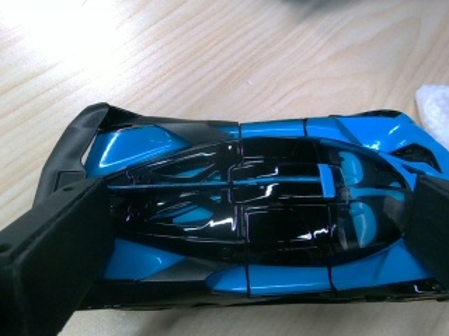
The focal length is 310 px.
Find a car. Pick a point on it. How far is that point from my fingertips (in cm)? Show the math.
Where the fingertips would meet: pixel (254, 188), depth ≈ 11.4 cm
Car: pixel (260, 216), depth ≈ 8.5 cm
Ahead = object depth - fingertip depth = 8.5 - 11.4 = -2.9 cm
Right of the fingertips ≈ -0.1 cm
Down from the fingertips ≈ 0.6 cm
Distance = sqrt(ahead^2 + right^2 + down^2) = sqrt((-2.9)^2 + (-0.1)^2 + 0.6^2) = 3.0 cm
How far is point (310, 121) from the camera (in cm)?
11.7
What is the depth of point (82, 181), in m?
0.080
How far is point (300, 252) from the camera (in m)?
0.085
